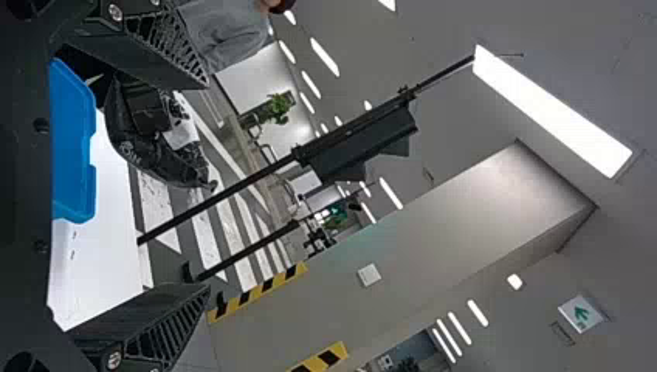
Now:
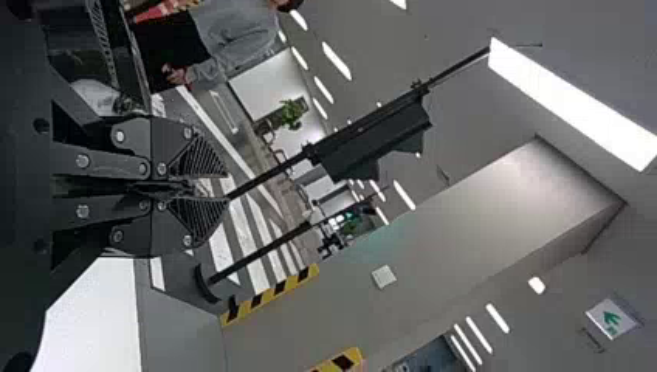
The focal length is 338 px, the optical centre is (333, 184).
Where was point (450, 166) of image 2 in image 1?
[435, 167]
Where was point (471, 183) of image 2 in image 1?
[455, 185]
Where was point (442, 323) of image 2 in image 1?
[425, 318]
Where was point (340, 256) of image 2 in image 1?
[326, 255]
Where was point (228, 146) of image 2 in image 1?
[213, 140]
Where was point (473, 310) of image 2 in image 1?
[455, 306]
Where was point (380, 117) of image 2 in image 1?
[368, 120]
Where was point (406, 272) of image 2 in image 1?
[391, 270]
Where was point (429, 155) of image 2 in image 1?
[415, 155]
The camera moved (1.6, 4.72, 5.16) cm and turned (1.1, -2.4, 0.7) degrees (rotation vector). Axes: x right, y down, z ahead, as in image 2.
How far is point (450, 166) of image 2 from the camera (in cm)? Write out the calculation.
In image 1: (435, 167)
Lens distortion: small
Without the rotation = (435, 167) rotated by (-1.1, 2.4, -0.7) degrees = (450, 172)
Shift in y = 172 - 166 = 6 px, too small to triangulate
Estimated depth ≈ 429.6 cm
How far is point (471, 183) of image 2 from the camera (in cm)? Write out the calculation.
In image 1: (455, 185)
Lens distortion: small
Without the rotation = (455, 185) rotated by (-1.1, 2.4, -0.7) degrees = (471, 190)
Shift in y = 190 - 183 = 7 px, too small to triangulate
Estimated depth ≈ 243.0 cm
